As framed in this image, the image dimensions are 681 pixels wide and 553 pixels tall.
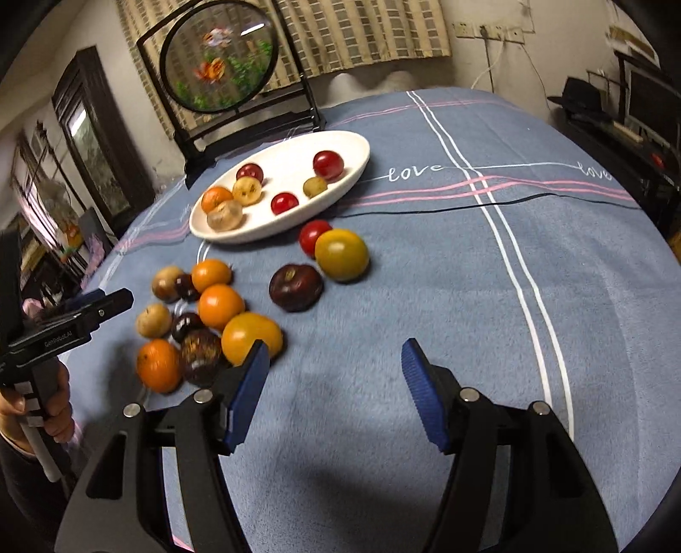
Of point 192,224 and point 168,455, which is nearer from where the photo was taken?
point 168,455

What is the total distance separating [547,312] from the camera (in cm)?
12.8

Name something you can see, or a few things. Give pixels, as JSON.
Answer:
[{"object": "yellow-orange fruit", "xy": [250, 338]}]

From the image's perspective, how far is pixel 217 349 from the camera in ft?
0.55

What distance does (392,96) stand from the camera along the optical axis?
1.705ft

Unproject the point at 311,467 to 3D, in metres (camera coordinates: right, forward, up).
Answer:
(-0.014, 0.114, -0.102)

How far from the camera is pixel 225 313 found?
18.3 centimetres

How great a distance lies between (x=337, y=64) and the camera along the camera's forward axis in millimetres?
824

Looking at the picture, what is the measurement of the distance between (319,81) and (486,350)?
120.6 centimetres

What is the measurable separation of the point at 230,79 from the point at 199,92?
83mm

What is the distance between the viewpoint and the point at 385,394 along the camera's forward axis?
0.13 meters

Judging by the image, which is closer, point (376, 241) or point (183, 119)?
point (376, 241)

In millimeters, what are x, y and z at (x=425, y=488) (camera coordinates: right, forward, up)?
(43, 91, -103)

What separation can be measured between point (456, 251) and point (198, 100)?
2.074ft

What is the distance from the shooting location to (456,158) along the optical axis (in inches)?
10.50

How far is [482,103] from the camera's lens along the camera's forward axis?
376mm

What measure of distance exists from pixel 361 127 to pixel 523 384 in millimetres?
461

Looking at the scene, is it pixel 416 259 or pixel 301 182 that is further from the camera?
pixel 301 182
